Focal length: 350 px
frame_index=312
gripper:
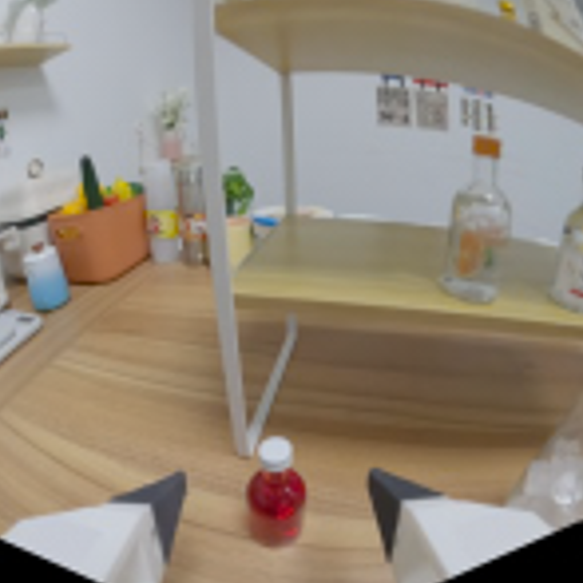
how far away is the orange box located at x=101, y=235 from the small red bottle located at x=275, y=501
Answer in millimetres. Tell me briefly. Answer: It's about 569 mm.
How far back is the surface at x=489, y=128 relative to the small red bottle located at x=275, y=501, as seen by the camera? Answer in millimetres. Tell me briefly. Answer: The surface at x=489, y=128 sits 1403 mm further back.
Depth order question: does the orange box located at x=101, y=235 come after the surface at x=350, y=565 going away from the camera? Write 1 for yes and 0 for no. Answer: 1
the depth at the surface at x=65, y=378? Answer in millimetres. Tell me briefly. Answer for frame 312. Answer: Approximately 355 mm.
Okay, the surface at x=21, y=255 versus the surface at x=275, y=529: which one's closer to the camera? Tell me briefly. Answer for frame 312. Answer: the surface at x=275, y=529
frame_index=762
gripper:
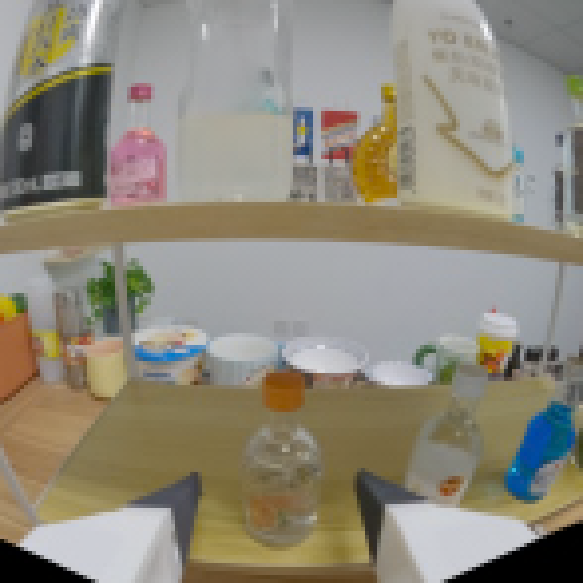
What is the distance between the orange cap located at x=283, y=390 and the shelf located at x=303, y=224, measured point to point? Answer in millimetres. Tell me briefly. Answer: About 72 mm, straight-line.
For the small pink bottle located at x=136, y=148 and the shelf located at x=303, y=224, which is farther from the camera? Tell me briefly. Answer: The small pink bottle is more distant.
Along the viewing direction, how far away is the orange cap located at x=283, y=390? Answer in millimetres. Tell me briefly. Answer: About 137 mm from the camera.
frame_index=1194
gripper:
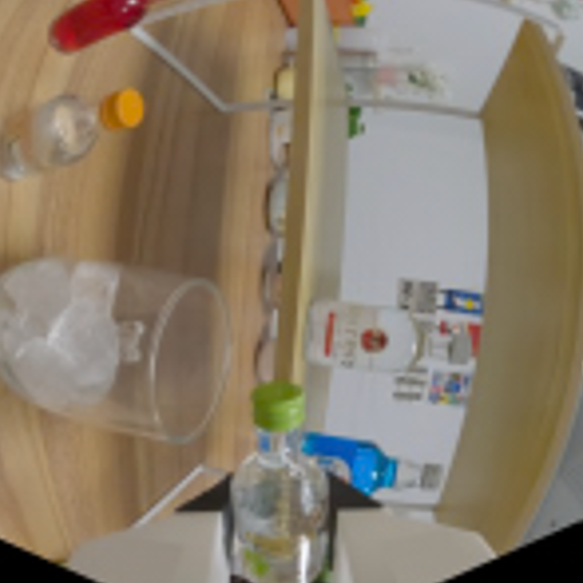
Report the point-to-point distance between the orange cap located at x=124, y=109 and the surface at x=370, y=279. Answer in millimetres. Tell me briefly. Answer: Straight line: 1912 mm.
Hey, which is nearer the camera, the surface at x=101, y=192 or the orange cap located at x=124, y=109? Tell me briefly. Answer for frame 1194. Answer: The nearer one is the orange cap located at x=124, y=109.
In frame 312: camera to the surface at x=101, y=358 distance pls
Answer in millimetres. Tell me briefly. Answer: The camera is 396 mm from the surface at x=101, y=358.
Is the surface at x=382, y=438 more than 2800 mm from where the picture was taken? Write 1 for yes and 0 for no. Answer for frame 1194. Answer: 0
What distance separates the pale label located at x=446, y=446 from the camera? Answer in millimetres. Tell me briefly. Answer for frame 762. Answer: Maybe 146 mm.
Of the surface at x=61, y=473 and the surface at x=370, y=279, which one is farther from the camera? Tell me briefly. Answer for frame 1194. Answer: That's the surface at x=370, y=279.
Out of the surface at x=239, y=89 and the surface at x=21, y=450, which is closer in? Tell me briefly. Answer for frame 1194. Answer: The surface at x=21, y=450 is closest.
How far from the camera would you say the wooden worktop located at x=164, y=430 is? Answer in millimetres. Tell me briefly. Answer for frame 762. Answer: 246 mm.
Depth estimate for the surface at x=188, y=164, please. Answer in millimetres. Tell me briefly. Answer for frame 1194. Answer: 337 mm.
